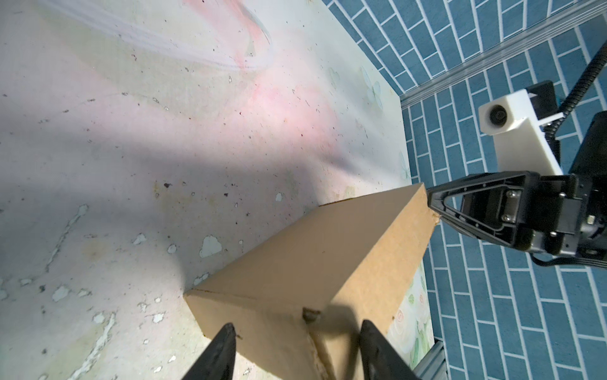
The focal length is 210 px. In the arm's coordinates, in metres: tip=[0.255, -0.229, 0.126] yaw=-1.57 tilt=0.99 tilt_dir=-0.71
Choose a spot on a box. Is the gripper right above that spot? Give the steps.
Box: at (296, 337)
Where the gripper would land: (293, 331)
Offset right in the image ≈ -0.007 m
Offset up in the image ≈ 0.001 m
Image right, in the arm's axes = (cos(yaw), sin(yaw)) = (cos(-1.57), sin(-1.57)) = (0.001, -1.000)
Image up, in the arm's axes = (-sin(yaw), cos(yaw)) = (1.000, 0.001)
Move = offset right × image right + offset up × image up = -0.007 × (0.001, -1.000) + 0.001 × (1.000, 0.001) = (0.001, 0.007) m
New position = tip + move = (0.255, -0.229) + (0.001, 0.007) = (0.256, -0.222) m
Distance to move = √(0.001² + 0.007²) = 0.007 m
Lined up (within 0.02 m)? 0.007 < 0.02, so yes
